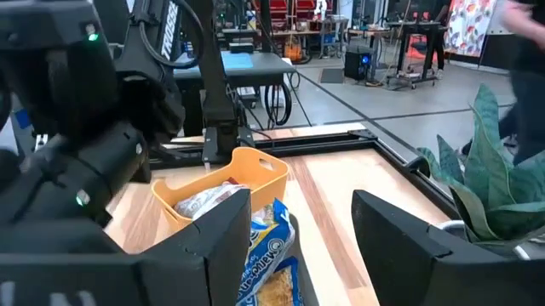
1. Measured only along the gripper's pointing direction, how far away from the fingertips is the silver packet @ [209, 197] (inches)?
12.4 in
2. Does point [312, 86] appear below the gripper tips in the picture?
No
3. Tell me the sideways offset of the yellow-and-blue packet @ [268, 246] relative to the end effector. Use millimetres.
16 mm to the left
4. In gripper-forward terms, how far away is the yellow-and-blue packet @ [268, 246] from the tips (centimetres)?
12.3 cm
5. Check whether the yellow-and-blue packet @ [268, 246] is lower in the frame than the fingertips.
Yes
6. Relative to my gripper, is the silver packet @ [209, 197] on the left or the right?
Left
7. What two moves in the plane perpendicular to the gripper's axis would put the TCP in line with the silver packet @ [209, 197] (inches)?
4.8 in to the left, then 7.0 in down
